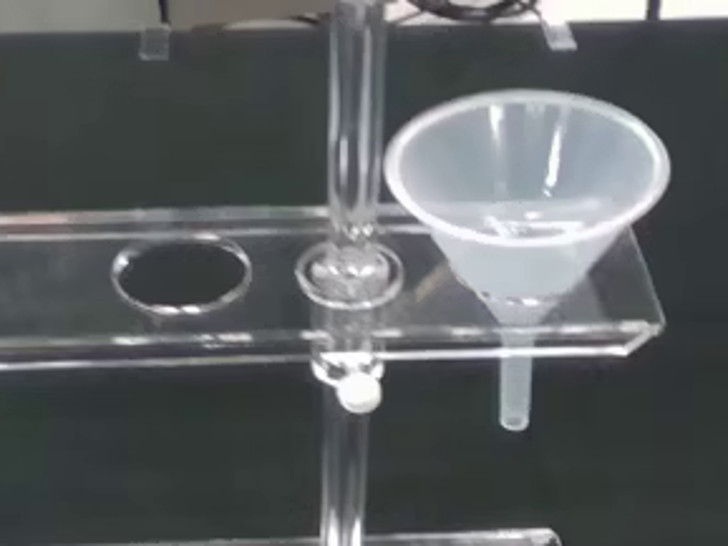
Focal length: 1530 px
The funnel at (525, 195) is how far from the surface at (212, 388)? (Unit: metres)
0.273 m.
How far is the funnel at (525, 195) from me, looking through this camera? (Unit: metres)
0.516 m.
need distance the surface at (268, 74) to the surface at (195, 179)
(Unit: metres)
0.131 m.
